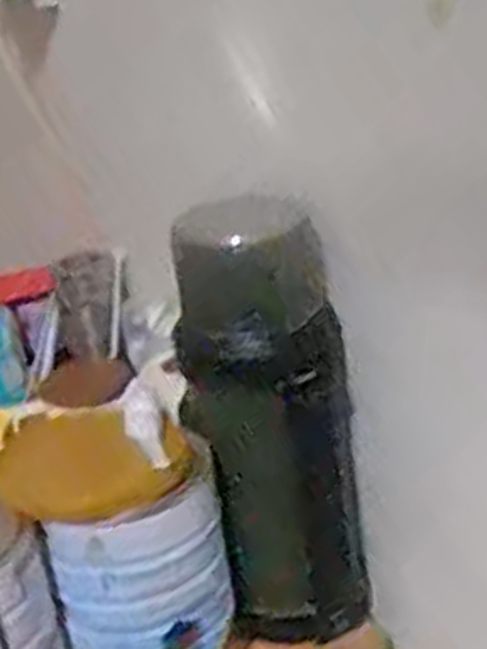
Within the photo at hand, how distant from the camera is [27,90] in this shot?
140.7 cm

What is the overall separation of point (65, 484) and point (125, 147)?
0.903 metres

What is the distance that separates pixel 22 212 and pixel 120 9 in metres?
0.401

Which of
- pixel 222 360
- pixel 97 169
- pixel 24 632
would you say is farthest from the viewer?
pixel 97 169

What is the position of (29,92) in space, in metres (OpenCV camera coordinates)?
(-0.256, -0.279, 1.411)

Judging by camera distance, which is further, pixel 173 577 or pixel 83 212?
pixel 83 212

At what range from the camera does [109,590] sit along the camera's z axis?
2.484 ft

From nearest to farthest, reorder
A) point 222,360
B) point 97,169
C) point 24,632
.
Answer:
1. point 24,632
2. point 222,360
3. point 97,169

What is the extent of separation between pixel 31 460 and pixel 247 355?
172 mm

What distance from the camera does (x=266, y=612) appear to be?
81.1cm

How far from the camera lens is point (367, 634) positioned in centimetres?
86.3

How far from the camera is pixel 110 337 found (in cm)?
111.4

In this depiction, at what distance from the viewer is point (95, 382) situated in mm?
1103

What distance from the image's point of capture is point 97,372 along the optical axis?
1104 millimetres

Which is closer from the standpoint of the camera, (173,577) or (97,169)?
(173,577)

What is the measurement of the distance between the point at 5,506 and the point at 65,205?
2.919 ft

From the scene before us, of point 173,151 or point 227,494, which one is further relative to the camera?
point 173,151

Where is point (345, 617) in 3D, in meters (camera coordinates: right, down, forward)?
(0.077, 0.223, 0.846)

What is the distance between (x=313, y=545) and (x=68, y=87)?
817 millimetres

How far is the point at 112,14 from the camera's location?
4.372 ft

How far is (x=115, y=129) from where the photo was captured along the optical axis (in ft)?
5.137

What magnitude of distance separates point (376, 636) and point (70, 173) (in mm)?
891

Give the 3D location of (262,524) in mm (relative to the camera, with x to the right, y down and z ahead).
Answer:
(14, 142, 793)
